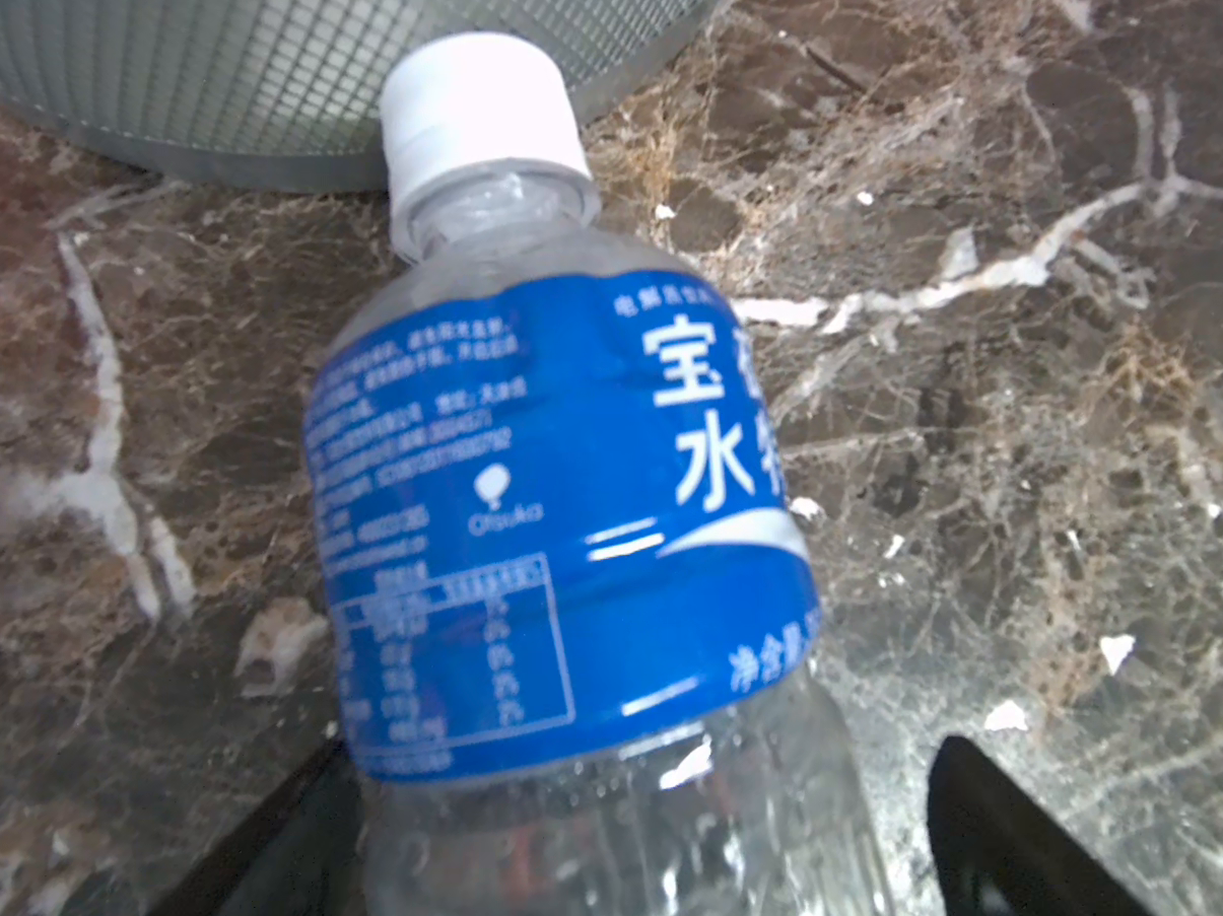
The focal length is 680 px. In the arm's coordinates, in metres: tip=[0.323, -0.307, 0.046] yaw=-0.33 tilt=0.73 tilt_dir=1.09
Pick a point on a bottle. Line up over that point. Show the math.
Bottle: pixel (491, 547)
Going straight down, the gripper lands at: (632, 779)
Gap right in the picture: about -0.018 m
Gap up in the picture: about 0.028 m
Picture right, in the arm's axes = (cos(yaw), sin(yaw)) = (cos(-0.33), sin(-0.33)) = (0.946, -0.324)
Picture up, in the arm's axes = (-sin(yaw), cos(yaw)) = (0.324, 0.946)
Move = gap right * picture right + gap up * picture up = -0.018 * (0.946, -0.324) + 0.028 * (0.324, 0.946) = (-0.008, 0.032) m
Target = tip + move = (0.323, -0.307) + (-0.008, 0.032) = (0.315, -0.275) m
Length of the move = sqrt((-0.008)^2 + 0.032^2) = 0.033 m
Lined up before moving (within 0.02 m)? 0.033 >= 0.02, so no
